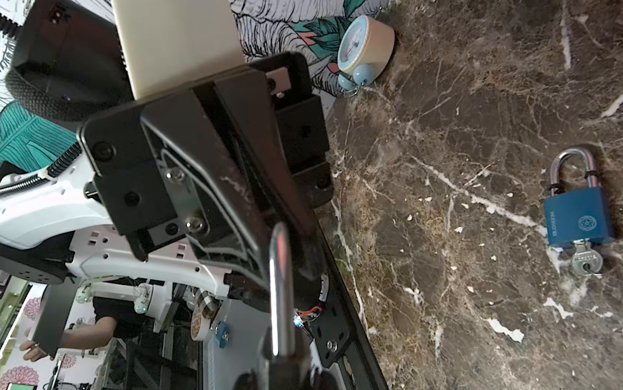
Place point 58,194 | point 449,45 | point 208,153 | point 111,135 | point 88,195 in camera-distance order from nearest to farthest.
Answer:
1. point 208,153
2. point 111,135
3. point 88,195
4. point 58,194
5. point 449,45

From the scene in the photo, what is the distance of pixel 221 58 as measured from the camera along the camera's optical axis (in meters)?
0.15

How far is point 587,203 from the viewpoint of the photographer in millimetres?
275

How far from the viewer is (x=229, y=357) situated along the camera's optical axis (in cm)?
78.3

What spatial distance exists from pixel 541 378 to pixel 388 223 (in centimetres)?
21.9

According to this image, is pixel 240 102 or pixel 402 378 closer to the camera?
pixel 240 102

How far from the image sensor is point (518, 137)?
13.70 inches

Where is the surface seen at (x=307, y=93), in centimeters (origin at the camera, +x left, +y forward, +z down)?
(0.3, 17.0, -4.4)

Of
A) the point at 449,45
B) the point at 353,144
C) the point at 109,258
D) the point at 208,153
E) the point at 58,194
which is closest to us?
the point at 208,153

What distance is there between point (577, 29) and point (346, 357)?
39.6cm

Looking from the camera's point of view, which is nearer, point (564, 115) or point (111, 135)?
point (111, 135)

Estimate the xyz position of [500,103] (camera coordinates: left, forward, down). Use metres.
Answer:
(-0.183, 0.375, -0.085)

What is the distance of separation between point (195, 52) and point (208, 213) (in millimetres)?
62

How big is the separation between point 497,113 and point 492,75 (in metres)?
0.04

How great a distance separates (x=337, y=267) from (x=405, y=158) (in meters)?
0.17

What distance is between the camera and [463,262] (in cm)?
36.4

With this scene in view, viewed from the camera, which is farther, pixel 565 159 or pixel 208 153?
pixel 565 159

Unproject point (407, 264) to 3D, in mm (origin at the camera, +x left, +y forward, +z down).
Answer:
(-105, 424, 72)

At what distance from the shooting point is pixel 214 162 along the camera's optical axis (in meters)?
0.10

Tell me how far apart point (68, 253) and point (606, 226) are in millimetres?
505

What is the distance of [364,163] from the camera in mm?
548

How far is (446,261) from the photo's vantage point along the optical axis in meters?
0.38

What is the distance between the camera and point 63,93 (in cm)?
18.3
